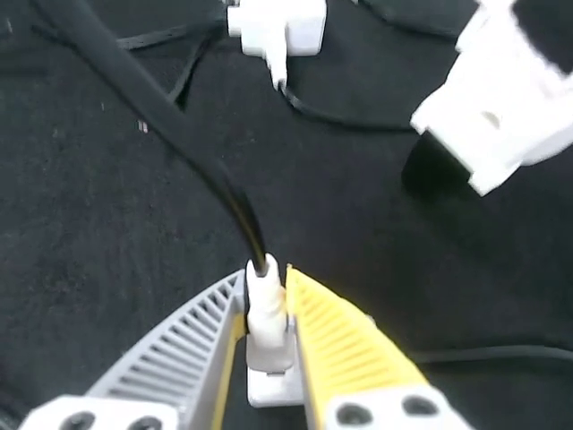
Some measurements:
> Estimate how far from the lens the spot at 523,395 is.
Approx. 170 millimeters
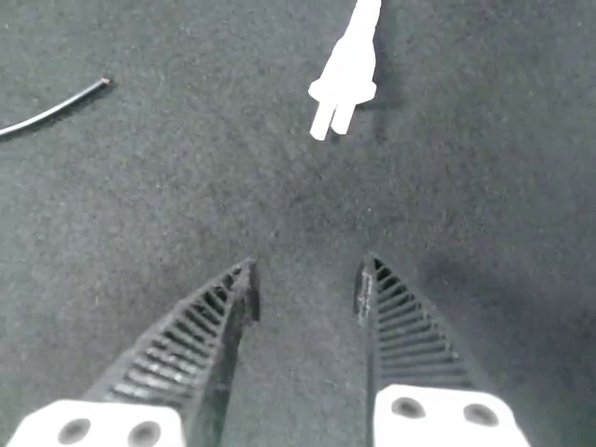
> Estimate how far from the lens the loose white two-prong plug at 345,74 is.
Approx. 143 millimeters
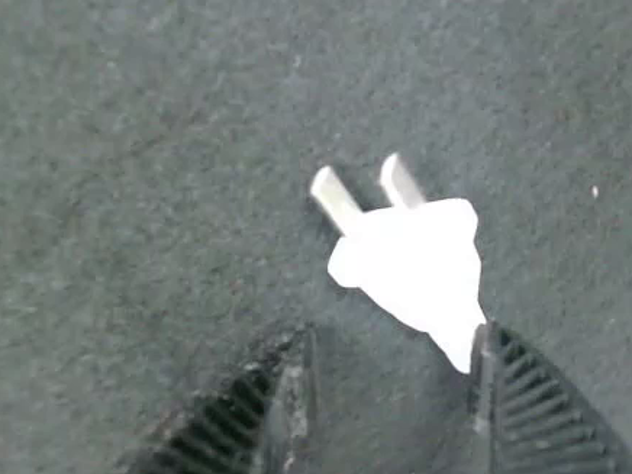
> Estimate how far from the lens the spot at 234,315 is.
Approx. 123 millimeters
